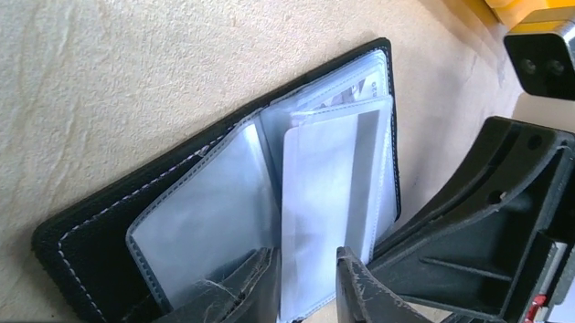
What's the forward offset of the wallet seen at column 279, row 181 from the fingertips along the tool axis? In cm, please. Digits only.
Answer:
1.8
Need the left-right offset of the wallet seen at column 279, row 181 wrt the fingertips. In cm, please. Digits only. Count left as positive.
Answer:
1.0
